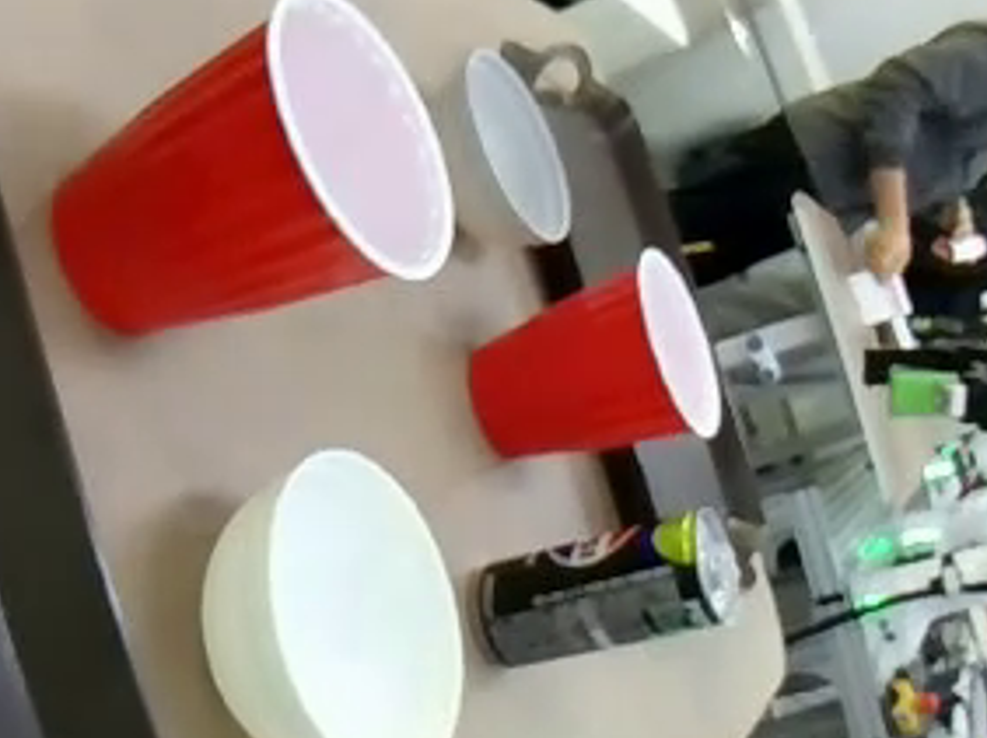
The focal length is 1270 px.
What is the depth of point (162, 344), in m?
0.45
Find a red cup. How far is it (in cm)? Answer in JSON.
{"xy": [278, 180], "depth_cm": 34.6}
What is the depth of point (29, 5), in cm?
43.8
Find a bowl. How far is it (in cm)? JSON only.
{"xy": [334, 624], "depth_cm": 42.2}
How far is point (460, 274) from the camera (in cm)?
65.3
